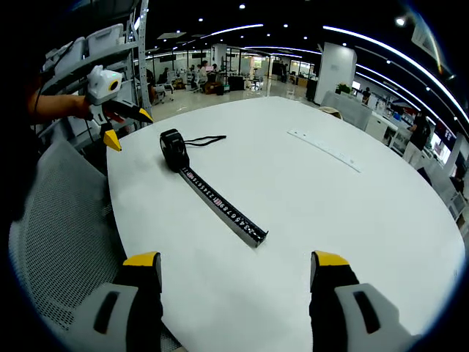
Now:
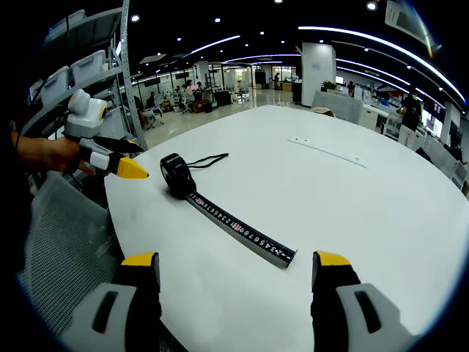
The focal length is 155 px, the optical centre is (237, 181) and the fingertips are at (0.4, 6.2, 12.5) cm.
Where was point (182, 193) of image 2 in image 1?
[176, 166]
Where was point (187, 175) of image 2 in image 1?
[182, 150]
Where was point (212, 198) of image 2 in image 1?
[202, 174]
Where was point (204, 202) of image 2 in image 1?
[193, 177]
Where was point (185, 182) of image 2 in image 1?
[180, 157]
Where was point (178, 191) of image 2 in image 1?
[172, 164]
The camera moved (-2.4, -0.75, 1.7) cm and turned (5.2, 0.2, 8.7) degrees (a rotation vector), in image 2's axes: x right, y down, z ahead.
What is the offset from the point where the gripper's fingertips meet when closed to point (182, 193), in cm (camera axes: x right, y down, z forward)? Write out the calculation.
Match in image 1: (176, 166)
Lens distortion: small
Without the rotation = (176, 166) rotated by (-5.2, -0.2, -8.7) degrees = (175, 189)
Disparity in x = 175 − 182 = -7 px, too small to triangulate
Depth ≈ 31.2 cm
Right of the camera ≈ -11.6 cm
Down from the camera ≈ 2.5 cm
From the fingertips = (right, down, depth) − fingertips = (-11.6, 2.5, 31.2) − (0.4, 6.2, 12.5) = (-12.0, -3.7, 18.7) cm
Between the fingers? no
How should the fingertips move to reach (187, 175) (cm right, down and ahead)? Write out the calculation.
Match in image 1: (182, 150)
Lens distortion: small
Without the rotation = (182, 150) rotated by (-5.2, -0.2, -8.7) degrees = (179, 173)
Disparity in x = 179 − 187 = -8 px, too small to triangulate
Depth ≈ 30.8 cm
Right of the camera ≈ -10.4 cm
Down from the camera ≈ -1.2 cm
From the fingertips = (right, down, depth) − fingertips = (-10.4, -1.2, 30.8) − (0.4, 6.2, 12.5) = (-10.8, -7.4, 18.3) cm
Between the fingers? no
